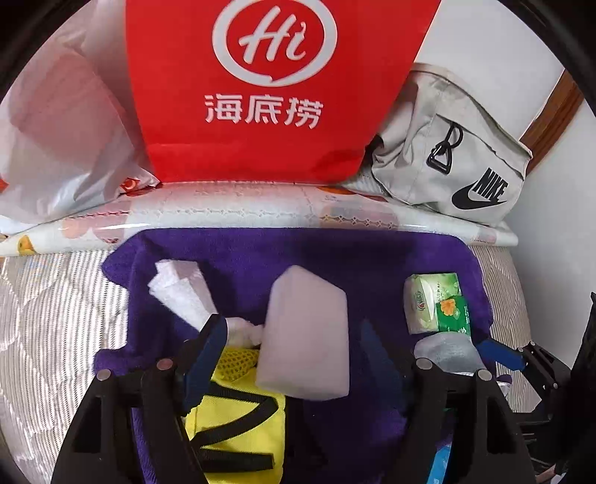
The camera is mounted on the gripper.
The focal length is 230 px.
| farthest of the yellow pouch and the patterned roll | patterned roll |
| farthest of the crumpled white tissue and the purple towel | purple towel |
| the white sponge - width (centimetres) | 6.6 |
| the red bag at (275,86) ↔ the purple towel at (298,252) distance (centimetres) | 13.6 |
